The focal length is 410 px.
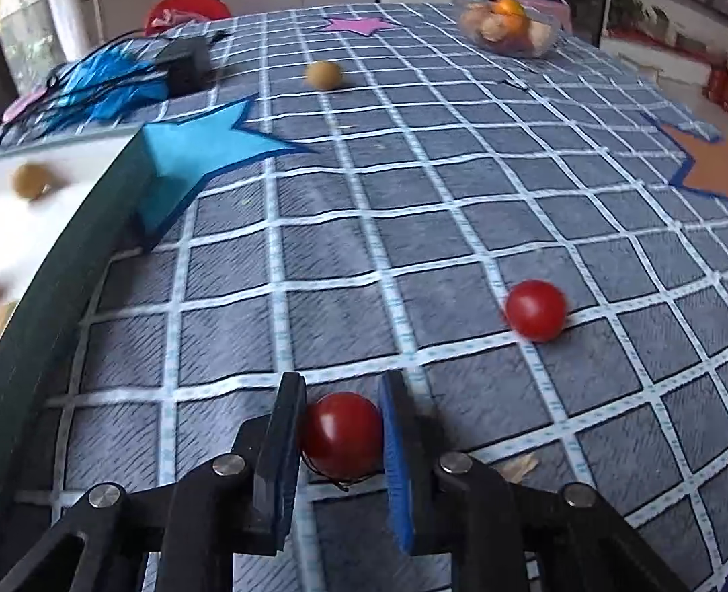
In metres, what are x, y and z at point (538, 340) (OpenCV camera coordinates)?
(0.060, 0.016, 0.133)

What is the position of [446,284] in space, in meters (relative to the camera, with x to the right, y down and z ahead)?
(0.032, -0.004, 0.158)

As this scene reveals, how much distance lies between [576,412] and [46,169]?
31.2 cm

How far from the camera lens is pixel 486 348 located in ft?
0.456

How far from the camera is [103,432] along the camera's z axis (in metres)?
0.116

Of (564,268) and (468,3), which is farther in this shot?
(468,3)

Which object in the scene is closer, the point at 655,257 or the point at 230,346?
the point at 230,346

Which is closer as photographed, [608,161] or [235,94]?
[608,161]

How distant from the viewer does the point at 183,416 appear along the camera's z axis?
122 mm

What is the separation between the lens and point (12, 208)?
0.197 meters

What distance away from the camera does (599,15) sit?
1.610 m

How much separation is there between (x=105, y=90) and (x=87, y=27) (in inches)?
53.04

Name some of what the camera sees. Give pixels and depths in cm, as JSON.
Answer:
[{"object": "cherry tomato", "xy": [341, 437], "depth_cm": 10.2}]

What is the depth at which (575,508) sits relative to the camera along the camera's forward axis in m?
0.064

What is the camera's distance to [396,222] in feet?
0.597

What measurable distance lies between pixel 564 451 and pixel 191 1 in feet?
4.654

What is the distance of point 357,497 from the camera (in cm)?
10.7

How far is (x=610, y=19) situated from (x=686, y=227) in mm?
2559
